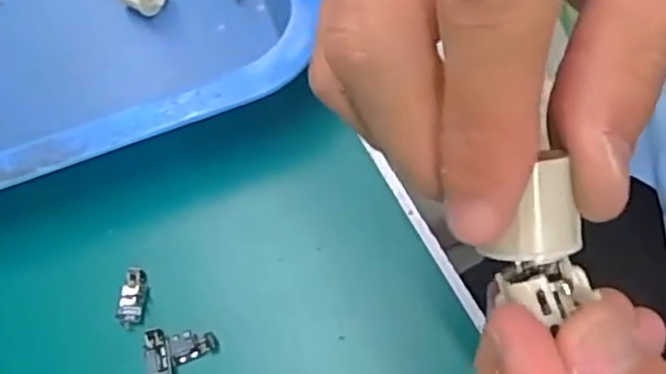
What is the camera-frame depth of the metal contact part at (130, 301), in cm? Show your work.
Edge pixels: (138, 268), (128, 327)
Real size across the view ≈ 2.7 cm
Apparent size = √((138 − 128)² + (327 − 268)²) = 60 px
Focal length ≈ 690 px
Depth = focal length × real size ÷ apparent size = 690 × 2.7 ÷ 60 = 31.1 cm
